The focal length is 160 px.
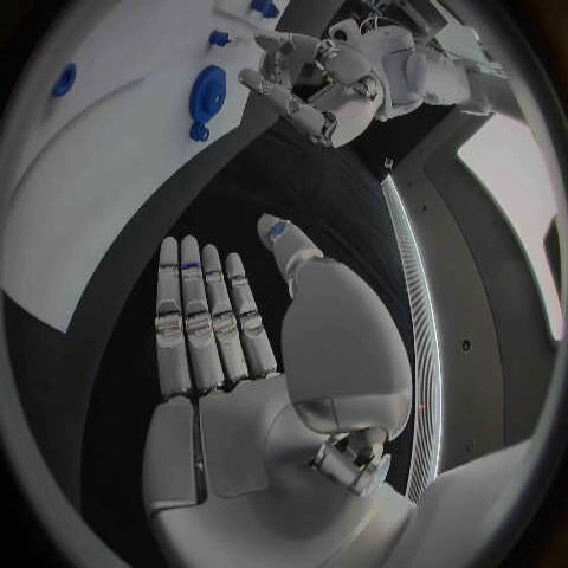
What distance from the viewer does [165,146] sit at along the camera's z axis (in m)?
0.120

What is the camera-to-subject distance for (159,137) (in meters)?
0.104

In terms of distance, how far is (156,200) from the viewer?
0.528ft

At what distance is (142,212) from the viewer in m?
0.141

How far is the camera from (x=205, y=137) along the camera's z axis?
158mm

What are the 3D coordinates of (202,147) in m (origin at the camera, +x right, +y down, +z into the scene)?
(-0.121, -0.172, 0.197)

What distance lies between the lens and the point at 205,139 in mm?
159

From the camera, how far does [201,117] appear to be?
5.35 inches

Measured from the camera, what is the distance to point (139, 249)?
0.523ft

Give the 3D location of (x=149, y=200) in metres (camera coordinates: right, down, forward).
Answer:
(-0.162, -0.083, 0.147)

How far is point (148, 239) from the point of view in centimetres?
17.7
